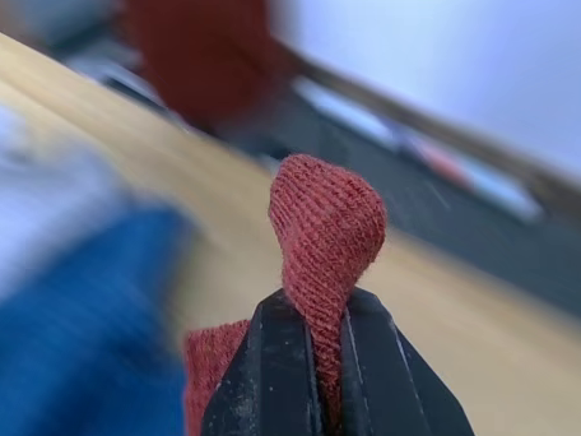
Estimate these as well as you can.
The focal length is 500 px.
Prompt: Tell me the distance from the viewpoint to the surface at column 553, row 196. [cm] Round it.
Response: 99 cm

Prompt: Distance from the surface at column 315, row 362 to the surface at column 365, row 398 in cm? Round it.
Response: 1 cm

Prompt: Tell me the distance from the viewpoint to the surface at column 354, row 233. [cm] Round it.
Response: 8 cm

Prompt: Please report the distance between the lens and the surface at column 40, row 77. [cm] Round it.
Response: 35 cm

